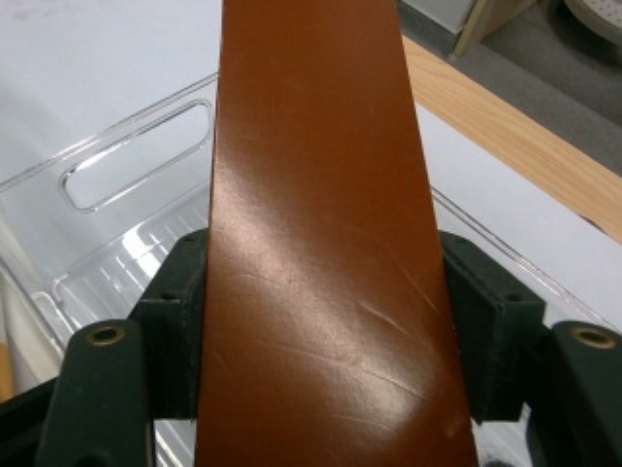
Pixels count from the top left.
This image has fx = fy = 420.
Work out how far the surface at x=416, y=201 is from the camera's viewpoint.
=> 92 millimetres.
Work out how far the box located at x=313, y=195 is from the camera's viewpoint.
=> 89 millimetres.
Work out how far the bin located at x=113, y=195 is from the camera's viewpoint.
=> 251 millimetres.
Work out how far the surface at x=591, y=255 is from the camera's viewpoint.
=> 275 millimetres.
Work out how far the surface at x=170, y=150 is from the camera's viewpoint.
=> 274 millimetres.
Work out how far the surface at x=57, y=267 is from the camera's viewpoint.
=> 222 millimetres.
